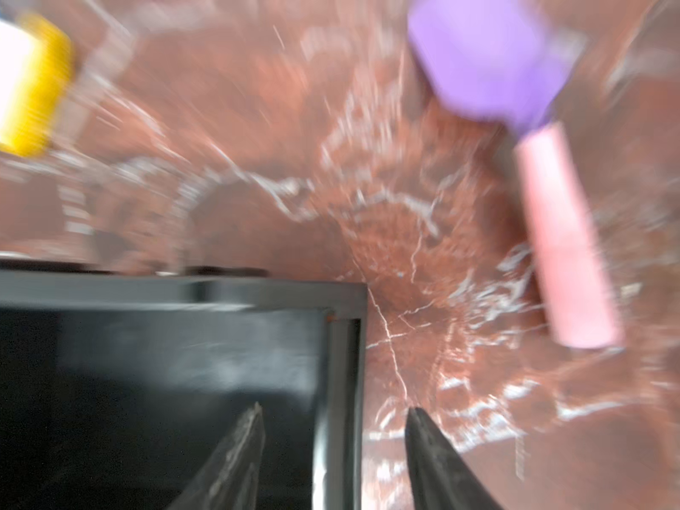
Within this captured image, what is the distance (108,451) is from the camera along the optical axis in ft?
0.519

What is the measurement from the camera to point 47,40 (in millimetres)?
165

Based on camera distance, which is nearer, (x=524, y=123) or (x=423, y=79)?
(x=524, y=123)

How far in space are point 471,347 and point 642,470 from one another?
0.108 m

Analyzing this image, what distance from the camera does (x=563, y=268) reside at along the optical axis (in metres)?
0.143

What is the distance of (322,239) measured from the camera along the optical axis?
0.550 ft

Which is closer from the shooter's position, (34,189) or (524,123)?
(524,123)

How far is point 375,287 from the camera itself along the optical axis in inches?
6.53

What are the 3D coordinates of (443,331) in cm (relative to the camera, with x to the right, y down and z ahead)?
(5.8, 4.1, 16.4)

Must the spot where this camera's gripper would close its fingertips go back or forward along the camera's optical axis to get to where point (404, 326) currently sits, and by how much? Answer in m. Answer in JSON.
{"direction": "forward", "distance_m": 0.070}

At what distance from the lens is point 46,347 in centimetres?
15.2

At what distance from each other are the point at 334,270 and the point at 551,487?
161mm

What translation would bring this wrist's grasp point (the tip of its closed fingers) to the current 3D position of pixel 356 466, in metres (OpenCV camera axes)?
(0.011, 0.035, 0.030)

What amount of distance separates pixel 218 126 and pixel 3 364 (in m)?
0.154

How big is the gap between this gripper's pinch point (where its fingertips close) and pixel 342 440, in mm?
38

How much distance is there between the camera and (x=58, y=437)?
0.158 meters

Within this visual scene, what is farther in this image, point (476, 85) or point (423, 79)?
point (423, 79)

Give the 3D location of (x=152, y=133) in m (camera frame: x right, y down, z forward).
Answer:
(-0.115, -0.069, 0.172)

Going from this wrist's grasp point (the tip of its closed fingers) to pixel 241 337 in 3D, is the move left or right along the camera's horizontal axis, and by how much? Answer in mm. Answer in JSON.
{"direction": "left", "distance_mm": 53}

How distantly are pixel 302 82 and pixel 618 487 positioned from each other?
27.7 cm

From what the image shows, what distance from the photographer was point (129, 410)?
6.29 inches

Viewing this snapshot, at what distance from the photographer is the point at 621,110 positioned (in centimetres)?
17.3

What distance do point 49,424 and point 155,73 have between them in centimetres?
20.1

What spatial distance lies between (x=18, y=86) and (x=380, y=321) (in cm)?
24.5

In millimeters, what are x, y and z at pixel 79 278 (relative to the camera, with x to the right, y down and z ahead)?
(-83, 7, 89)
